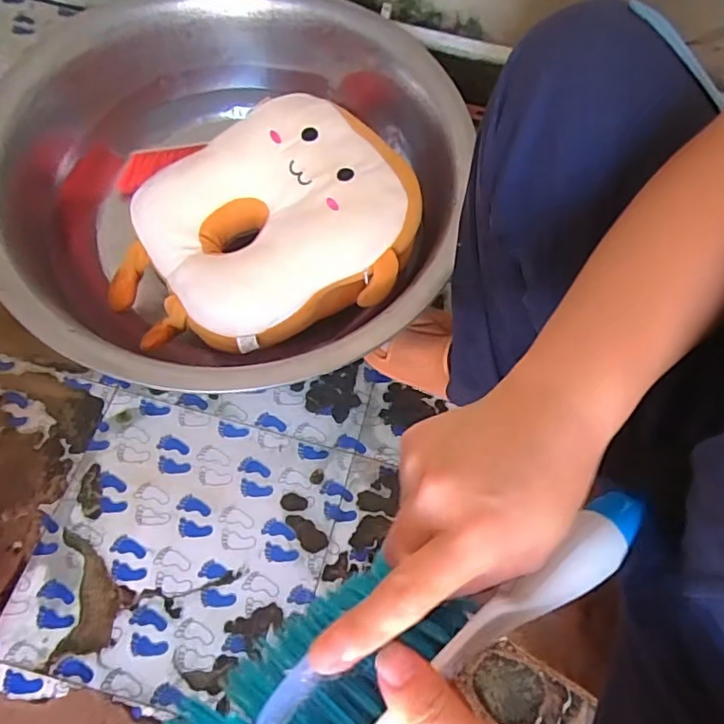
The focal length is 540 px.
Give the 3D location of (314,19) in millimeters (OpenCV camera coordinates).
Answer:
(-65, -465, 748)

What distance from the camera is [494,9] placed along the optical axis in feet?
2.508

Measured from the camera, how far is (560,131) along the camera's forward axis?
0.336 meters

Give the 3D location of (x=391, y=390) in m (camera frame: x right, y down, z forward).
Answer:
(0.038, 0.037, 0.693)

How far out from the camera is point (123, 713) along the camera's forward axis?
0.519m

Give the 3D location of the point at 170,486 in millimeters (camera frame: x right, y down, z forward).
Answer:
(-222, 145, 622)

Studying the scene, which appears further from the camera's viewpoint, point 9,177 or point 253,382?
point 9,177

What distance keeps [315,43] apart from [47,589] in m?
0.766

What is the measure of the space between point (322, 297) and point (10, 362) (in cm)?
41.8

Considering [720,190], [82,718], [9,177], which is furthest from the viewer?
[9,177]

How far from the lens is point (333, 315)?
2.092 feet

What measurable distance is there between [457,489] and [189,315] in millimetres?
460

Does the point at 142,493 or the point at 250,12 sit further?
the point at 250,12

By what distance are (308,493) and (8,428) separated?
368 mm

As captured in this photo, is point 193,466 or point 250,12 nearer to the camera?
point 193,466

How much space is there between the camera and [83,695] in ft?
1.713

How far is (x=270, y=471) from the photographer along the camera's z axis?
0.638 meters

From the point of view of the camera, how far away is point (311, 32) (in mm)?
759

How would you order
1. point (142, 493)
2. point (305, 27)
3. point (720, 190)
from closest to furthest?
point (720, 190) → point (142, 493) → point (305, 27)

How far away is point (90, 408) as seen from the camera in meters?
0.660

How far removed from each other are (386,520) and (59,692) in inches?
14.51

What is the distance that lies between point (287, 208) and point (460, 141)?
0.221 metres

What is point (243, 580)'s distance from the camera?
22.84 inches
